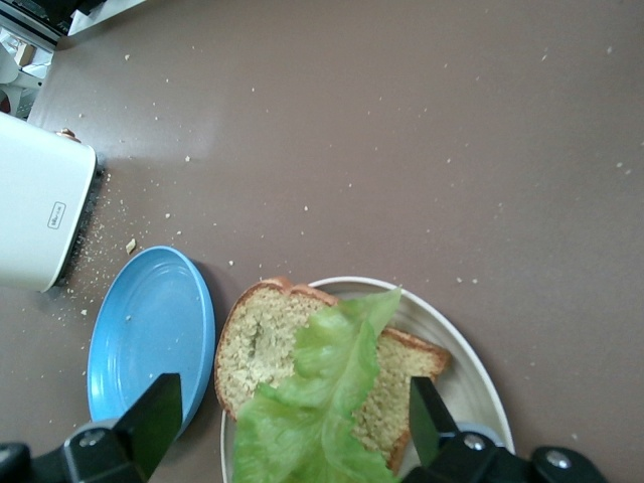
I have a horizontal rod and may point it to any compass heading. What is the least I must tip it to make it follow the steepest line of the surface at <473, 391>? ~43 degrees.
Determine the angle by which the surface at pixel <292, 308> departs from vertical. ~79 degrees.
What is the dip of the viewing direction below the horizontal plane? ~51 degrees.
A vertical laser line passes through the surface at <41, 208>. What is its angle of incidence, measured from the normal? ~88 degrees.
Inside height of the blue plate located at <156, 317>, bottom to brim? ~23 mm.
